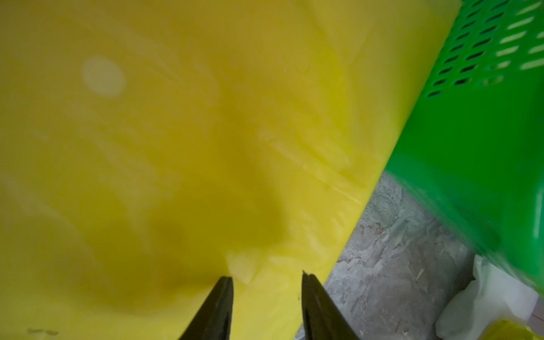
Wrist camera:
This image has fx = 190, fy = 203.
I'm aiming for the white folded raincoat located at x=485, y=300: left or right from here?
right

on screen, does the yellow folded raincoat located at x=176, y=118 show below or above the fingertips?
above

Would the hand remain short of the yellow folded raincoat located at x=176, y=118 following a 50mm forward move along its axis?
no

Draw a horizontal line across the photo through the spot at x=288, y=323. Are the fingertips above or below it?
above

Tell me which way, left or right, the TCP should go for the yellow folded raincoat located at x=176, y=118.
left

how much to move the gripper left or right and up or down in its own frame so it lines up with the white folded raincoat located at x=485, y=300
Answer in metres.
0.320m to the right / 0.196m down

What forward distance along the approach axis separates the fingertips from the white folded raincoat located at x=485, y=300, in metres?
approximately 0.106m

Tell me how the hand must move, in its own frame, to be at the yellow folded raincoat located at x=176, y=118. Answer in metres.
0.041m to the left / 0.070m up / 0.024m forward

